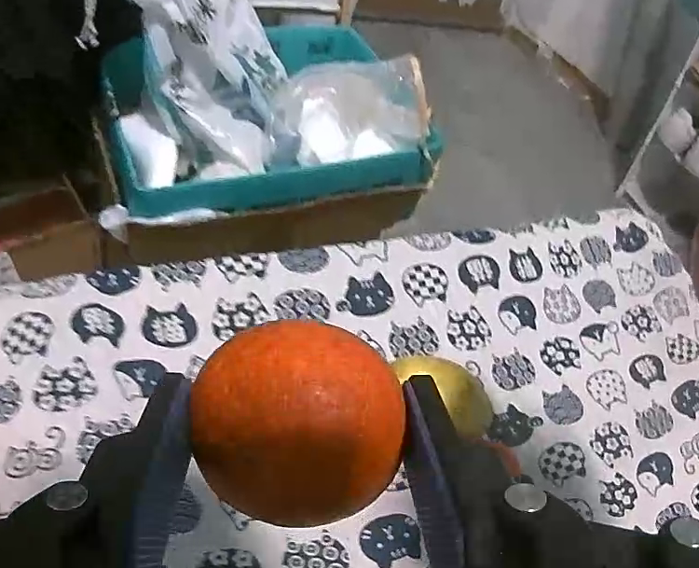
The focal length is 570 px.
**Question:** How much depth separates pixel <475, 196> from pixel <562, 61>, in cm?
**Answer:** Approx. 53.0 centimetres.

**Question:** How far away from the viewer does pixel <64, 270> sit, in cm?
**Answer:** Approx. 69.6 centimetres.

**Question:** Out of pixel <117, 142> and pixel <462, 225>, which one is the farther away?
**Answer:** Pixel <462, 225>.

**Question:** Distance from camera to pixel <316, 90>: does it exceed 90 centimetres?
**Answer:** No.

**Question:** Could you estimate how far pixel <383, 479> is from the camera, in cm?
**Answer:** Approx. 10.7 centimetres.

